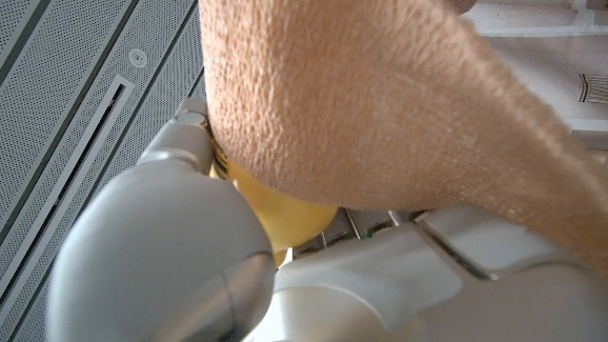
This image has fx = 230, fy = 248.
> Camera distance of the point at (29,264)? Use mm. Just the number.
1024
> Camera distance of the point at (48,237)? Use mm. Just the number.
1044
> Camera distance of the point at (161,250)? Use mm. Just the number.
44
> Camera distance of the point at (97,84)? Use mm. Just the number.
1023
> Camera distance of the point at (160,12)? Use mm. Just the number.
1120
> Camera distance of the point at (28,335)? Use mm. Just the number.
1101
